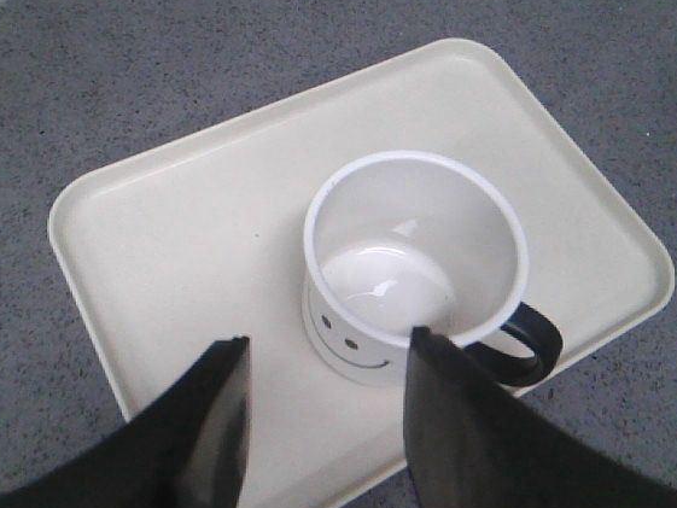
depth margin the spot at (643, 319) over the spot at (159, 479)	26 cm
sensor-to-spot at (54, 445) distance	28 cm
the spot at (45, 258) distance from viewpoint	32 cm
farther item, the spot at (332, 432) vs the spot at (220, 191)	The spot at (220, 191)
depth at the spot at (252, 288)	32 cm
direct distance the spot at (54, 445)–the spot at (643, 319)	31 cm
